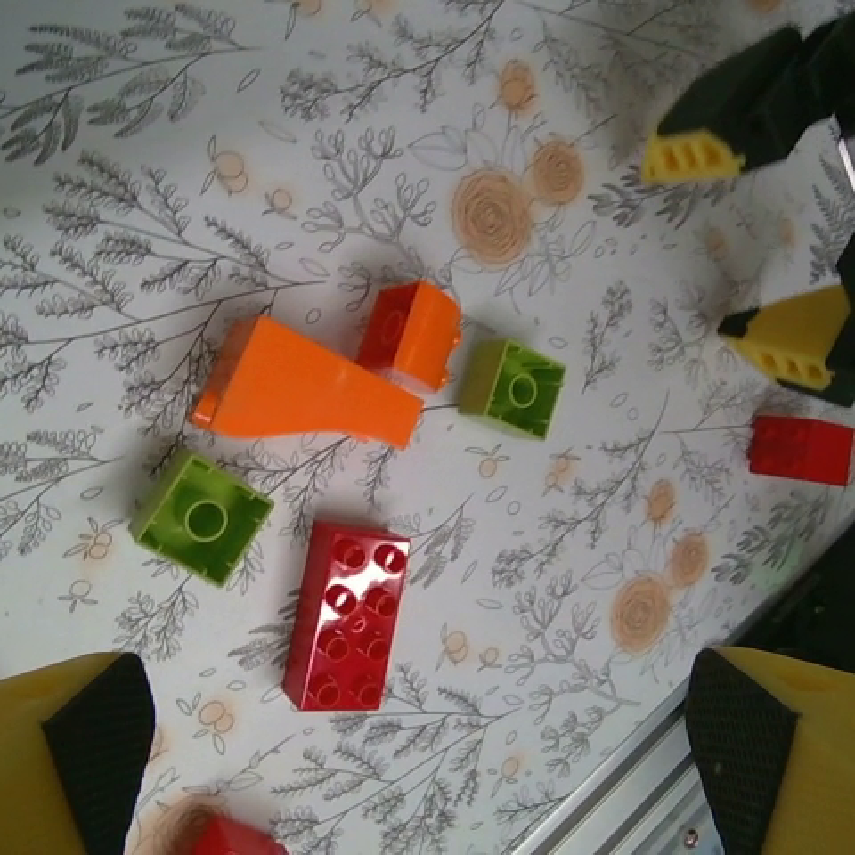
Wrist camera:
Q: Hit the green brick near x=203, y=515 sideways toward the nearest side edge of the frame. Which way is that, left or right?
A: Left.
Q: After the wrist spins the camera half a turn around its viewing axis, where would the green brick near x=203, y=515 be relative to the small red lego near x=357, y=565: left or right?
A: Right.
